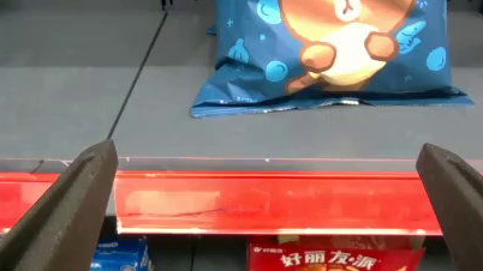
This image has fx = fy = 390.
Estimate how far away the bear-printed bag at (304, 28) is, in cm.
26.9
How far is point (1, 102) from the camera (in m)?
0.303
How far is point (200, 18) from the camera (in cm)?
44.6
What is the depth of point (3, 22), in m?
0.433
